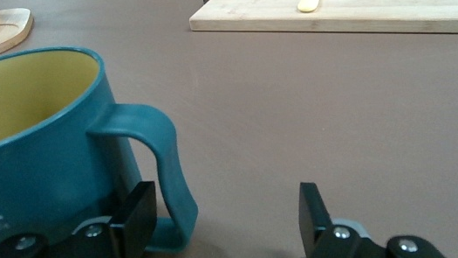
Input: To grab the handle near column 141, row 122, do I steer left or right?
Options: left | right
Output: left
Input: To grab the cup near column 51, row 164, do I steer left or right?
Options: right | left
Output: left
